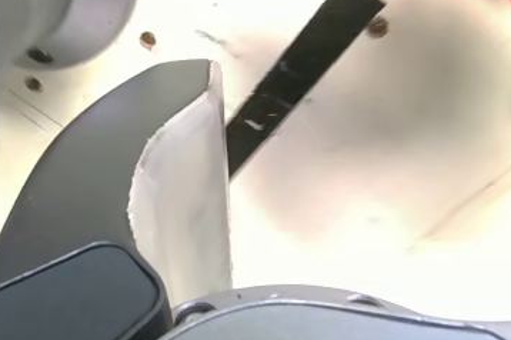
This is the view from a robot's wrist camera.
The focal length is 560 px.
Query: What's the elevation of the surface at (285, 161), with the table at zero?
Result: 0.0cm.
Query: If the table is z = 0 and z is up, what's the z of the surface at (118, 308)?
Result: 18.1cm.
